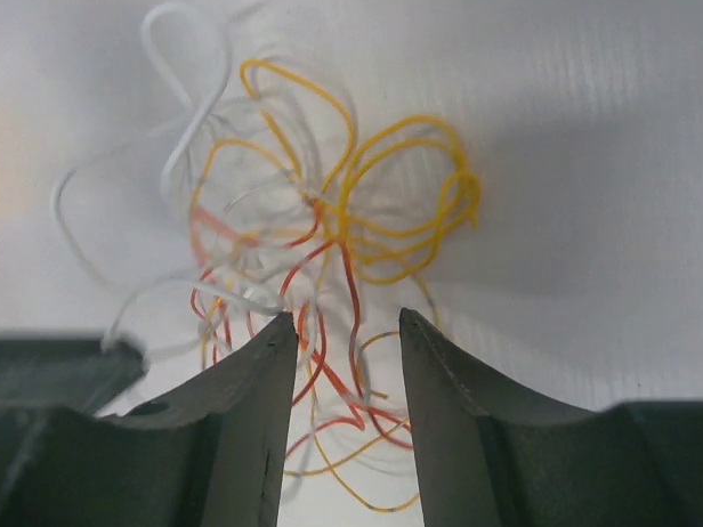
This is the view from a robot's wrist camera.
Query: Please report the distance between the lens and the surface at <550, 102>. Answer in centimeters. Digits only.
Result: 11.6
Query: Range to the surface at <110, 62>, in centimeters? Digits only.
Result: 21.3
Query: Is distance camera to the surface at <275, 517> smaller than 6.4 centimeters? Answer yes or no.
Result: No.
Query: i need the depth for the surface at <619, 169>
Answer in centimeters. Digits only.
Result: 11.2
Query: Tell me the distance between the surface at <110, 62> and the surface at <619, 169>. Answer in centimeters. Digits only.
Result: 22.3
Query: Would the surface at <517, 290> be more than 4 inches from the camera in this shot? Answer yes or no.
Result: Yes.
